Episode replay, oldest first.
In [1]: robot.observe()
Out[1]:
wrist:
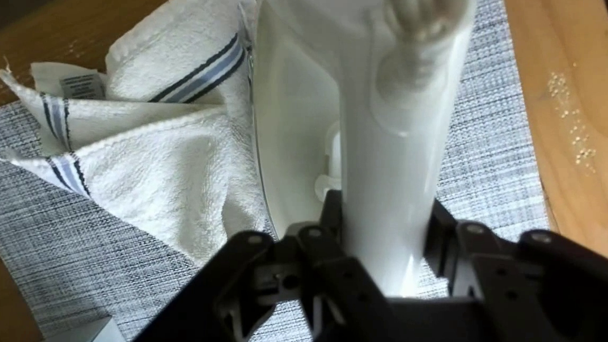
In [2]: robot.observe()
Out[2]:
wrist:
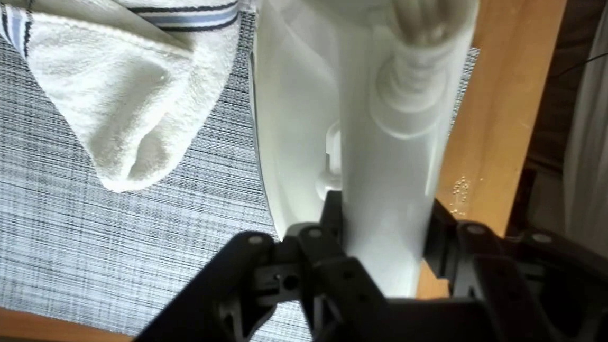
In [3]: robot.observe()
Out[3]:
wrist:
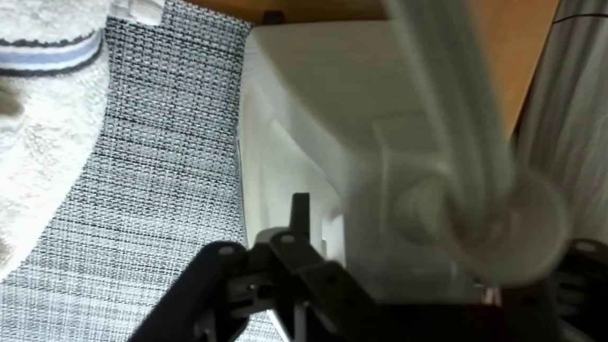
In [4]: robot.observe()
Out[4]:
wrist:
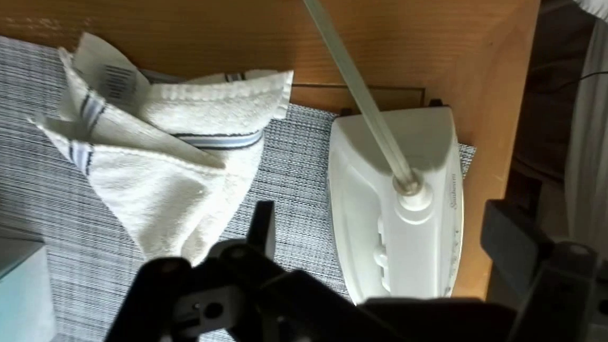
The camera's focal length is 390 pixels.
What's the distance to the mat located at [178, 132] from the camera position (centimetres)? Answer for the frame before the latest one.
20.2

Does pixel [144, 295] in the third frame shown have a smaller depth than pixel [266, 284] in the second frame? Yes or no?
No.

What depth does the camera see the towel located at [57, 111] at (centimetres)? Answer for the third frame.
16.4

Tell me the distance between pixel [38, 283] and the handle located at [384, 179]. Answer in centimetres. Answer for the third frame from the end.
38.9

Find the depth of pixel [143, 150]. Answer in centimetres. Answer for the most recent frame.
29.4

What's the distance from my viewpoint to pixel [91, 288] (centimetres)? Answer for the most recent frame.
41.1

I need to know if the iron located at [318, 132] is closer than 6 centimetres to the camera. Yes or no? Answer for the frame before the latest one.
No.

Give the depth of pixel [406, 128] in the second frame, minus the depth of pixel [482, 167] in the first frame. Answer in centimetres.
-16.8

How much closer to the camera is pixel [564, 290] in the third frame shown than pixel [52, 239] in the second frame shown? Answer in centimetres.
24.9

